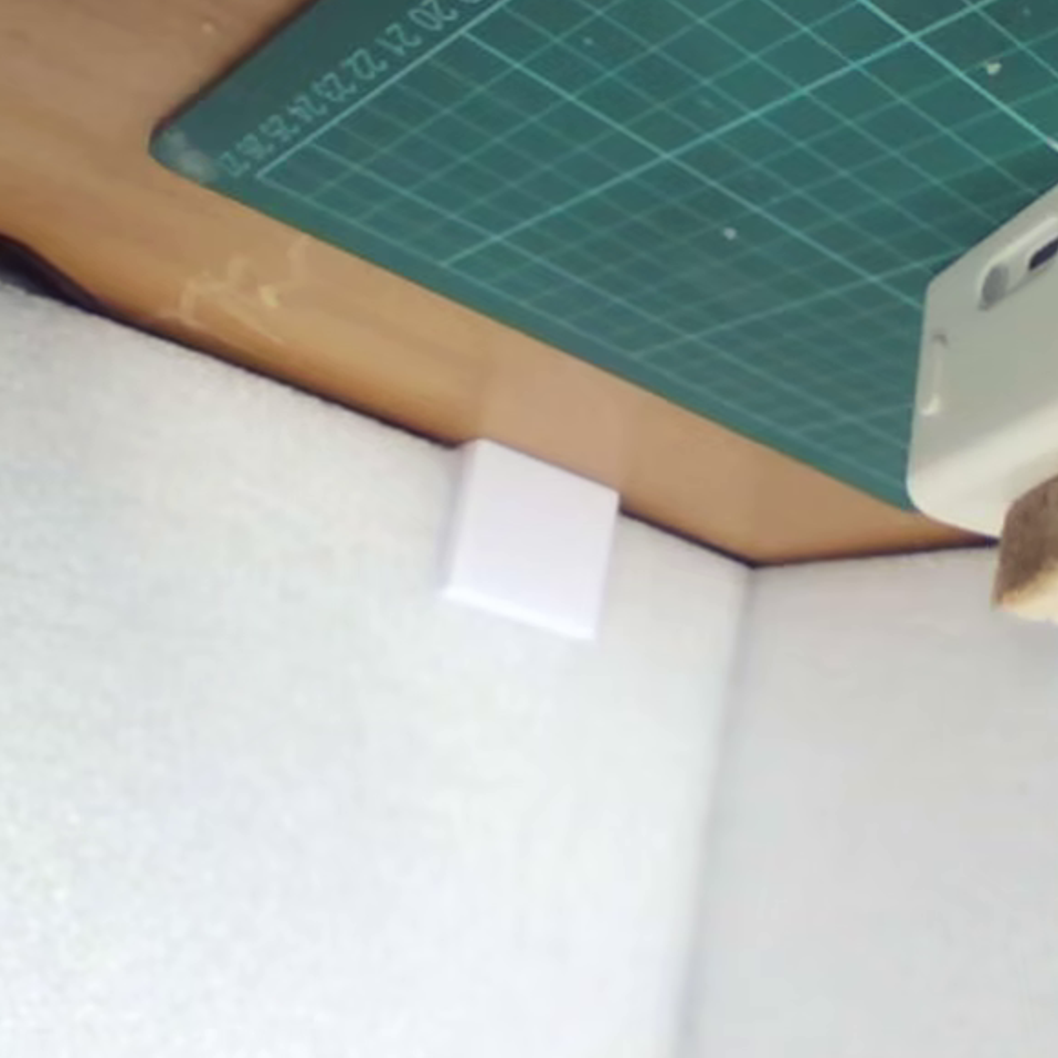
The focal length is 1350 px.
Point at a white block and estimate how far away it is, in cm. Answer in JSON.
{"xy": [532, 525], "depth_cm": 56.0}
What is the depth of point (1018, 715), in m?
0.512
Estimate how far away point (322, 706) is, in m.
0.502
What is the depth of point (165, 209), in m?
0.410
